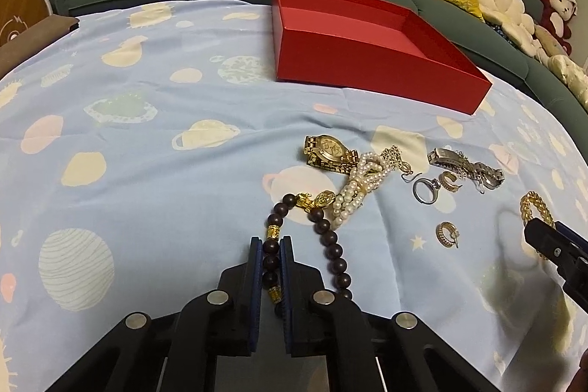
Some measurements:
I'd like to know the width of the gold watch. Give it in metres. Leave out the unit.
Answer: 0.022
Measure how far the blue planet-print cloth at (x=97, y=187) and the red box at (x=335, y=37) are from each other. Give it in metres. Leave out the unit.
Answer: 0.205
